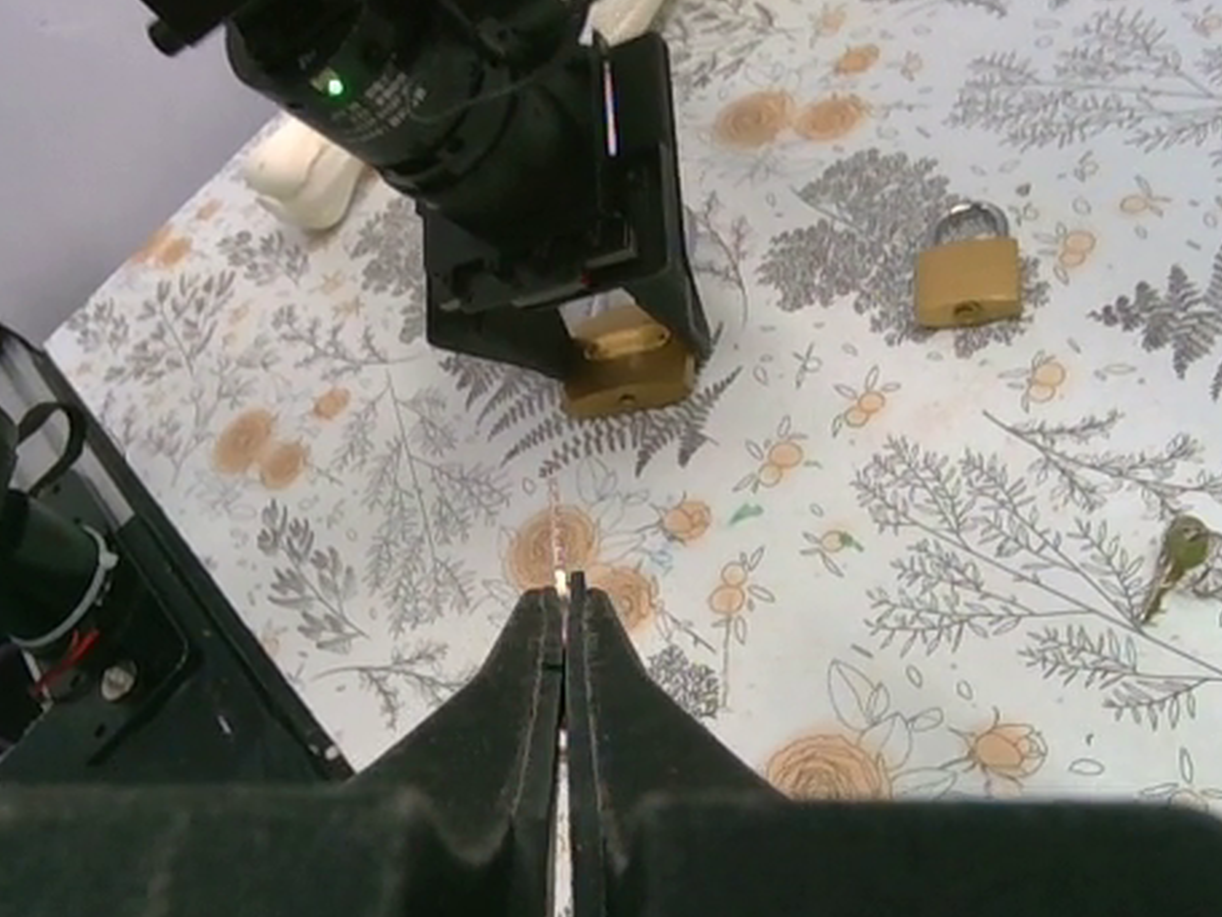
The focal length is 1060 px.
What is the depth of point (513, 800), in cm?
7.8
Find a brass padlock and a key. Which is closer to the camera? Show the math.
Brass padlock: at (966, 272), depth ≈ 38.3 cm
Key: at (1185, 540), depth ≈ 30.7 cm
Comparison: 30.7 < 38.3
Closer to the camera: key
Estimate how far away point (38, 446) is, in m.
0.577
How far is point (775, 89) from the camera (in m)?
0.508
